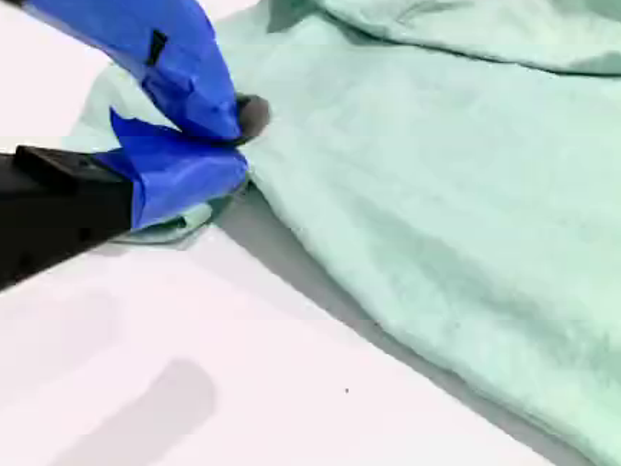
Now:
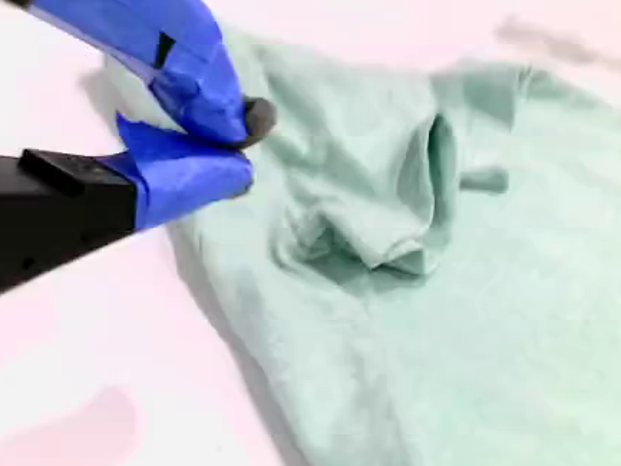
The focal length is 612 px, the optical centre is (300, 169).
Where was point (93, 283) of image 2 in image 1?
[197, 259]
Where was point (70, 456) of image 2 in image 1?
[214, 423]
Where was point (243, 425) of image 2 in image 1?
[382, 369]
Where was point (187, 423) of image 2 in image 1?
[323, 376]
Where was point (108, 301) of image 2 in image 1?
[215, 274]
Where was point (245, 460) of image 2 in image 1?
[394, 403]
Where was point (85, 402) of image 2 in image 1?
[216, 370]
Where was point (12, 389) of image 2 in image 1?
[143, 368]
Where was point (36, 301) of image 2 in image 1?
[147, 285]
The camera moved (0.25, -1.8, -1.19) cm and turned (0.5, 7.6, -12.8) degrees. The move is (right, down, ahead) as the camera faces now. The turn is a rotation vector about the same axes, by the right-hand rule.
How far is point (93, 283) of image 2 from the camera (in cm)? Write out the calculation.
In image 1: (197, 259)
Lens distortion: too large to triangulate
Depth: about 19.8 cm
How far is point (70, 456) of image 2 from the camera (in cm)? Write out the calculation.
In image 1: (214, 423)
Lens distortion: too large to triangulate
Depth: about 15.0 cm
